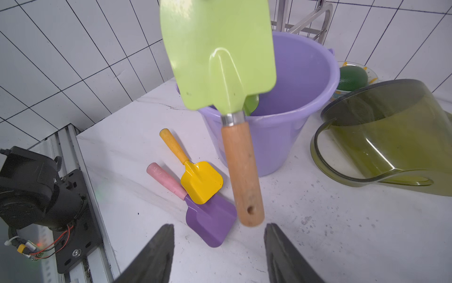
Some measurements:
I need to know whether the bucket at column 294, row 55 is less than 70 centimetres from the hand's fingertips.
Answer:
Yes
Fingertips: closer than 40 centimetres to the smooth wooden handle at column 167, row 137?
Answer:
Yes
In the approach direction, what's the distance between the fingertips and the yellow scoop?
Answer:
19.4 centimetres
Identify whether the yellow scoop is left or right of the gripper in the image.
Answer:
Left
